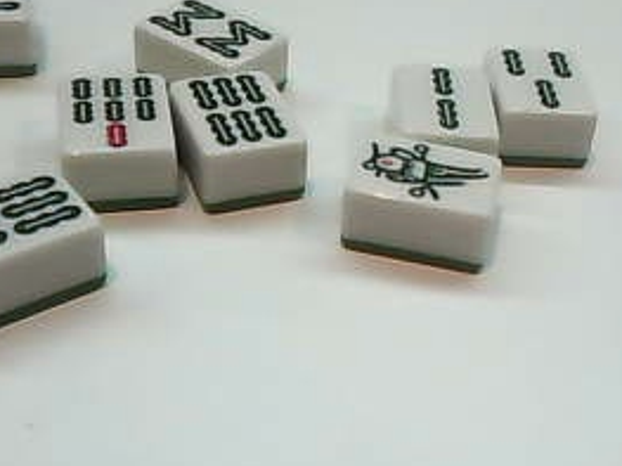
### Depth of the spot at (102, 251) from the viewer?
~29.7 cm

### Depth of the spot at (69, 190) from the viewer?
~30.1 cm

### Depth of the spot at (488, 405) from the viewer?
~27.5 cm

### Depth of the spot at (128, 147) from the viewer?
~31.9 cm

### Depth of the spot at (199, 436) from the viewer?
~26.4 cm

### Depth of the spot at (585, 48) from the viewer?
~42.7 cm

